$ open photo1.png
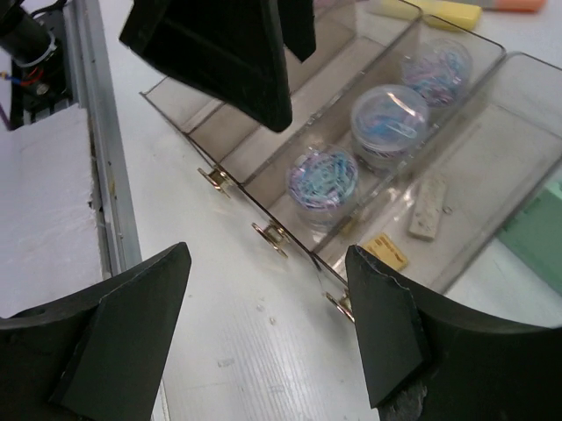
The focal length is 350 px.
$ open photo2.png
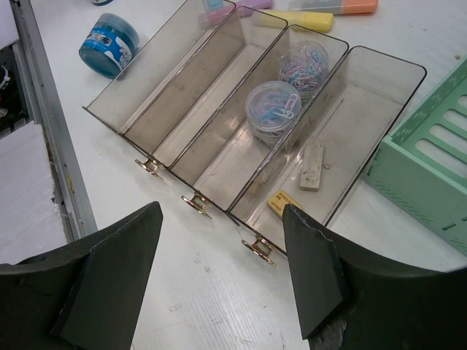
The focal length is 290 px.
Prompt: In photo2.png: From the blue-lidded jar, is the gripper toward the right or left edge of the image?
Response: right

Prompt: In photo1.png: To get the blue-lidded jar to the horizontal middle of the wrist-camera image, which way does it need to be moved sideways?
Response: left

